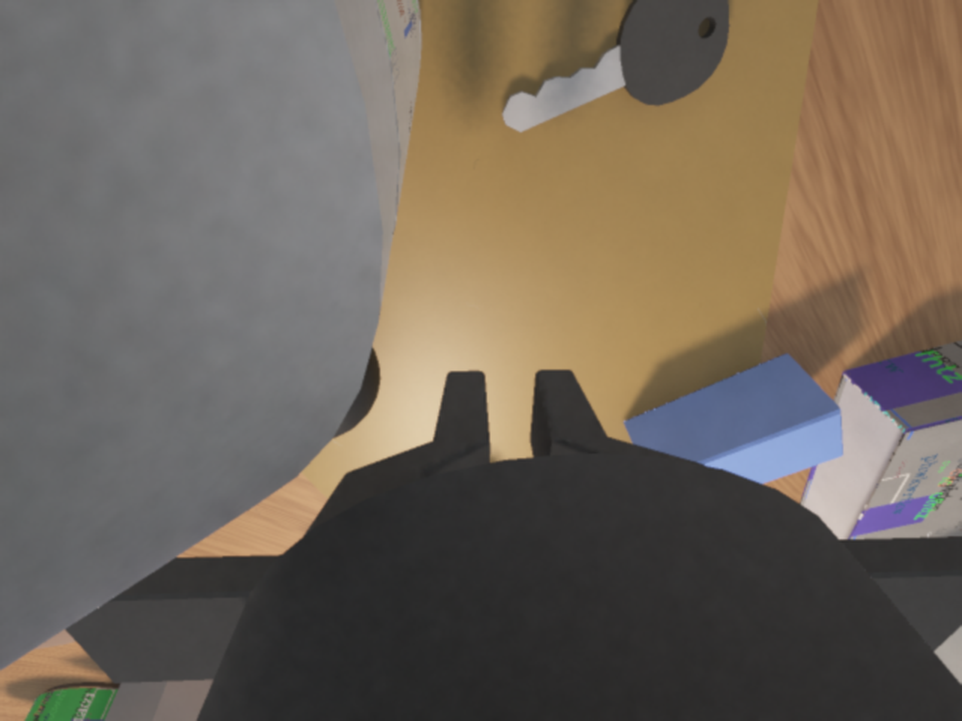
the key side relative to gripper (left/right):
right
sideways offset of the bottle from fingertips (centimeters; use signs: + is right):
-2.0
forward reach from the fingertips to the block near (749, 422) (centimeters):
3.9
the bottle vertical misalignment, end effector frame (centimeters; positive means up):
+6.1
